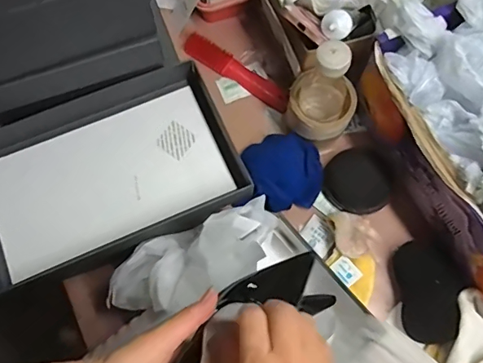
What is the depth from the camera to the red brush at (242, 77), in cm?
72.8
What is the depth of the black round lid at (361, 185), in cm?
64.3
